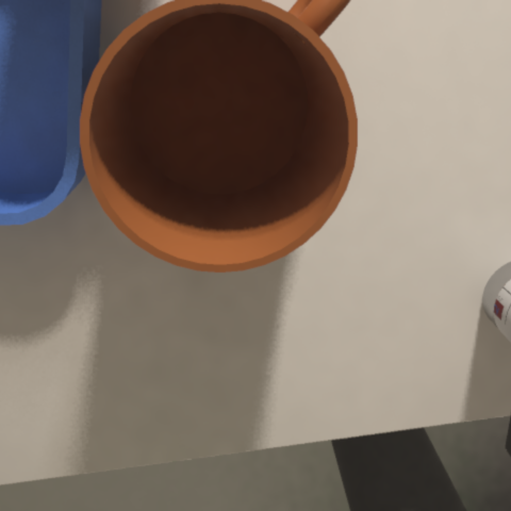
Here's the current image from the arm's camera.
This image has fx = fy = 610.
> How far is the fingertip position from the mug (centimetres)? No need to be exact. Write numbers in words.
twenty-one centimetres
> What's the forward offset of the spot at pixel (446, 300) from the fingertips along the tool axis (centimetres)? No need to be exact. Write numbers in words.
twenty-two centimetres
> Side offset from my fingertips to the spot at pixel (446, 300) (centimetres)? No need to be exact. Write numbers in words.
twelve centimetres right
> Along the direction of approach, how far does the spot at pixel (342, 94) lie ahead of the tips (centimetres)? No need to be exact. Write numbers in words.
twelve centimetres
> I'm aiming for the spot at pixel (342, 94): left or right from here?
right
